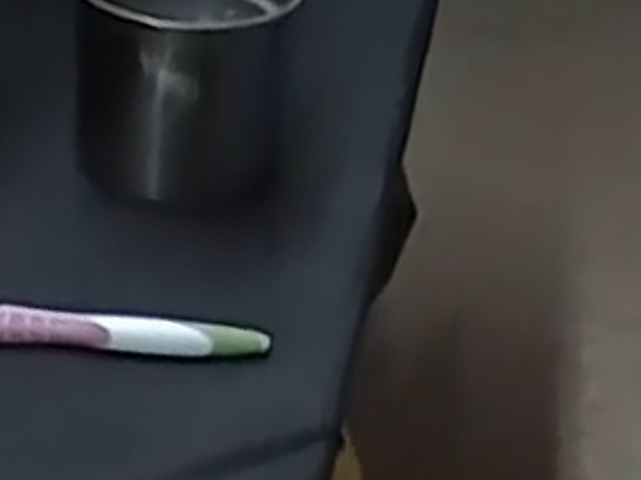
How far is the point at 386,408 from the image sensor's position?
1594 millimetres

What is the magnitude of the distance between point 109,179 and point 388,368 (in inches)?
39.86

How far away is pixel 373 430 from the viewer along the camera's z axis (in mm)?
1591

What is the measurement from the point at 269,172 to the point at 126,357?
156 millimetres

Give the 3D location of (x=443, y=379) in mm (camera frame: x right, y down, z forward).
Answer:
(141, 162, 1625)

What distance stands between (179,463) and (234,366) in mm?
58

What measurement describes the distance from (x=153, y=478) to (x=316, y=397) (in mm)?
80

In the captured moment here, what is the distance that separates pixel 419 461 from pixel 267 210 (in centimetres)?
101.2

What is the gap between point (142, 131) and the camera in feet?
2.00

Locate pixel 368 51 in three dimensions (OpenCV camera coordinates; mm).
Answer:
(36, -144, 1079)

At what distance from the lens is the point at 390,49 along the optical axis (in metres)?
1.08

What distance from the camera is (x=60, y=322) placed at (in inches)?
20.76

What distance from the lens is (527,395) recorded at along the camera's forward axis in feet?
5.49

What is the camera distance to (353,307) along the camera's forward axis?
0.59m

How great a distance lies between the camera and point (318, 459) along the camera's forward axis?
0.51m

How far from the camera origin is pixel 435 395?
162.5 centimetres

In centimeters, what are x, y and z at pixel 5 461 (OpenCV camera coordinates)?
(-11.1, 7.8, 47.9)
